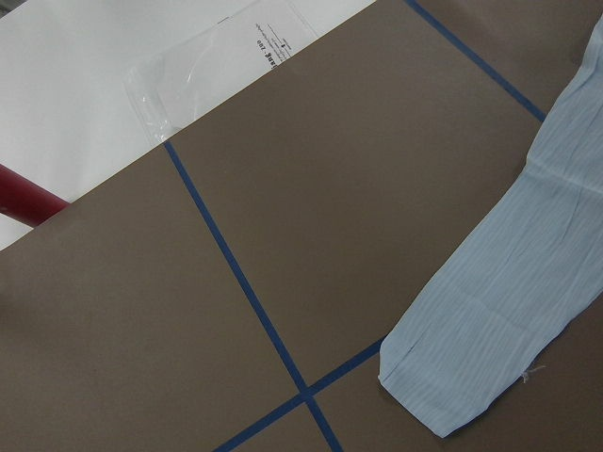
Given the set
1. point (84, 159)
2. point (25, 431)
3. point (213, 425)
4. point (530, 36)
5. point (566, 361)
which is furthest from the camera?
point (84, 159)

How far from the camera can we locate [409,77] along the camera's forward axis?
57.3cm

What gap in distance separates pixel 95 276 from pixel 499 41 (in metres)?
0.605

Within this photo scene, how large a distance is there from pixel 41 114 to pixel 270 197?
58.6 centimetres

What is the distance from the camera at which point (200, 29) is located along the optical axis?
840 mm

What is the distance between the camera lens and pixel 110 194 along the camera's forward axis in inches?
24.20

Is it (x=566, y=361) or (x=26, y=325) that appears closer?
(x=566, y=361)

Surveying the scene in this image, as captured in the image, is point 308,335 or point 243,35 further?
point 243,35

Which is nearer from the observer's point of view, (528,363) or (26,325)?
(528,363)

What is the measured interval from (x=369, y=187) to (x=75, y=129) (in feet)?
1.959

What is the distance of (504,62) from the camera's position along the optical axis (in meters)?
0.550

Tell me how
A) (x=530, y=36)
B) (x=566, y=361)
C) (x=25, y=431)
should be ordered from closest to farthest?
(x=566, y=361) → (x=25, y=431) → (x=530, y=36)

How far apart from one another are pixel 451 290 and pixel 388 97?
0.861 ft

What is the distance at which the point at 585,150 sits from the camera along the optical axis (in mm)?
486

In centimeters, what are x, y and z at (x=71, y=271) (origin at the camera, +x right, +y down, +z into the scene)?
(-30.8, 5.8, 58.4)

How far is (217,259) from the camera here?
542mm

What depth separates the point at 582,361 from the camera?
0.417 m

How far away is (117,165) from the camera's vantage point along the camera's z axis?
76.5 centimetres

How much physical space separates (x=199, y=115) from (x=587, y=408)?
678mm

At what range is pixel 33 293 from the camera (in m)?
0.585

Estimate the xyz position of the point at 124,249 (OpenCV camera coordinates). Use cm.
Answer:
(-23.3, 2.7, 57.7)

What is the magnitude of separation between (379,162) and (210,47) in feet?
1.512

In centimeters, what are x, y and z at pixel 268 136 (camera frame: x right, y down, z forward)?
(-4.4, -12.5, 59.0)
